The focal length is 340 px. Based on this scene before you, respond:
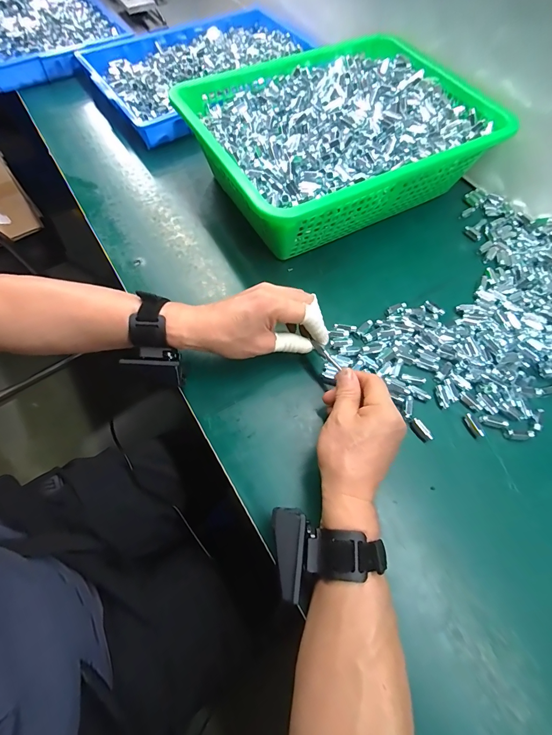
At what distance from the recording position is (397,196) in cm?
46.3

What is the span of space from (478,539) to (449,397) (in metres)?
0.15

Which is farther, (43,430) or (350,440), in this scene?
(43,430)

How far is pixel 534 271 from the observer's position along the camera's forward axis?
464mm

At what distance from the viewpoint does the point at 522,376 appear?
405mm

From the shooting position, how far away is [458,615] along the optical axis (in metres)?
0.31

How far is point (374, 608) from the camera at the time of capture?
0.850 ft

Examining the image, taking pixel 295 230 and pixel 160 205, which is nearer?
pixel 295 230

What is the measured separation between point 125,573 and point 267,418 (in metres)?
0.29

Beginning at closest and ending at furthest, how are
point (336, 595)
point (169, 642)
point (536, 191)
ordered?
point (336, 595)
point (169, 642)
point (536, 191)

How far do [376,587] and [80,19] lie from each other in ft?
3.71

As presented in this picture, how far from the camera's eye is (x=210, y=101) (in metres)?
0.50

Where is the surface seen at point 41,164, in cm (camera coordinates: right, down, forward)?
(-100.0, -86.7, 146.1)

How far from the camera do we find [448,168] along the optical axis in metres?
0.47

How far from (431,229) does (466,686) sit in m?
0.53

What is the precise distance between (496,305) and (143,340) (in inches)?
17.23

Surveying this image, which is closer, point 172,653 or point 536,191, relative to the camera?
point 172,653

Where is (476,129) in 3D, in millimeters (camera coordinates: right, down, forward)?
(276, -329, 471)

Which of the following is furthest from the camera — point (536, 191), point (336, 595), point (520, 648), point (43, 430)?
point (43, 430)

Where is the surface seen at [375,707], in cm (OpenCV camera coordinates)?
(6.5, 22.3, 22.5)

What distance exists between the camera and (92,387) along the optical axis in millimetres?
1188

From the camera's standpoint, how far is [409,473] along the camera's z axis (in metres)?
0.36

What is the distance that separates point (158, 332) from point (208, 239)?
8.83 inches
